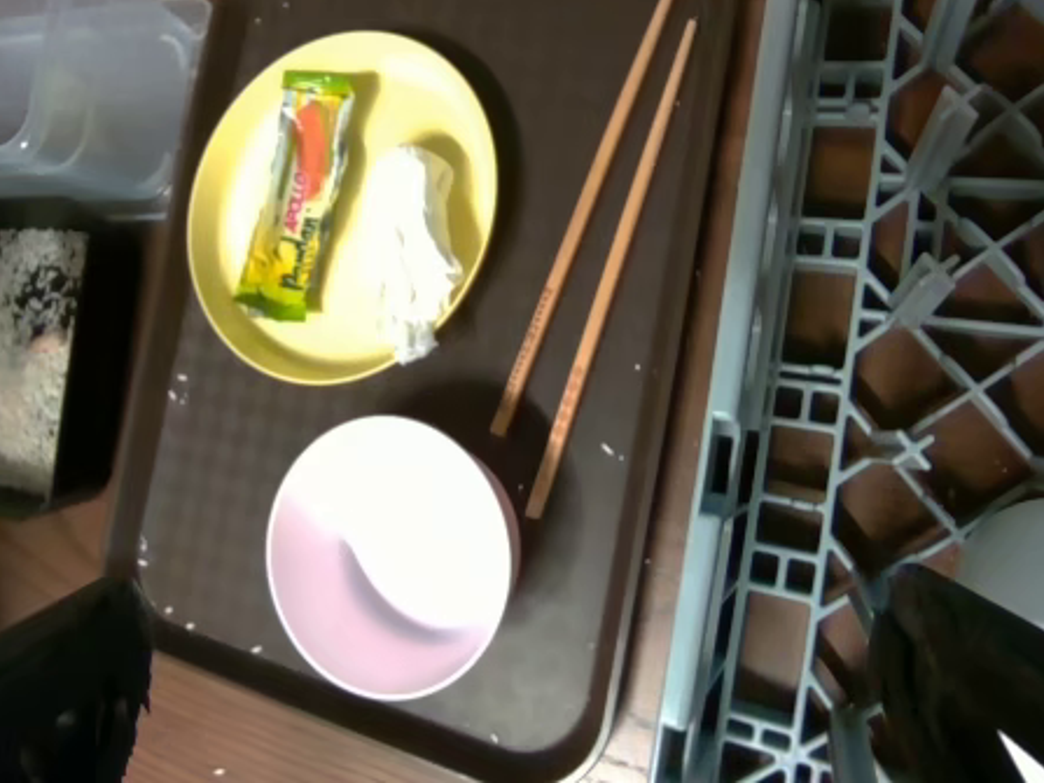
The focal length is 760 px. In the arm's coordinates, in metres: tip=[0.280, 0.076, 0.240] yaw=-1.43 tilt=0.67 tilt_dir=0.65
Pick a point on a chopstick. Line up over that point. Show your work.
Chopstick: at (680, 59)
Spot straight below the gripper: (678, 539)
Error right in the picture ≈ -0.005 m
Error up in the picture ≈ 0.205 m
Picture right, in the arm's axes = (cos(yaw), sin(yaw)) = (cos(-1.43), sin(-1.43)) = (0.140, -0.990)
Picture up, in the arm's axes = (-sin(yaw), cos(yaw)) = (0.990, 0.140)
Move = error right × picture right + error up × picture up = -0.005 × (0.140, -0.990) + 0.205 × (0.990, 0.140) = (0.202, 0.034) m
New position = tip + move = (0.280, 0.076) + (0.202, 0.034) = (0.482, 0.110) m
Distance to move = √(0.202² + 0.034²) = 0.205 m
Already lined up (within 0.02 m)? 0.205 ≥ 0.02, so no
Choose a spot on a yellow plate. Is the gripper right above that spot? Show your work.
Yellow plate: at (416, 96)
Spot straight below the gripper: (678, 539)
Error right in the picture ≈ -0.139 m
Error up in the picture ≈ 0.211 m
Picture right, in the arm's axes = (cos(yaw), sin(yaw)) = (cos(-1.43), sin(-1.43)) = (0.140, -0.990)
Picture up, in the arm's axes = (-sin(yaw), cos(yaw)) = (0.990, 0.140)
Move = error right × picture right + error up × picture up = -0.139 × (0.140, -0.990) + 0.211 × (0.990, 0.140) = (0.189, 0.167) m
New position = tip + move = (0.280, 0.076) + (0.189, 0.167) = (0.469, 0.243) m
Distance to move = √(0.189² + 0.167²) = 0.252 m
Lined up (within 0.02 m)? 0.252 ≥ 0.02, so no
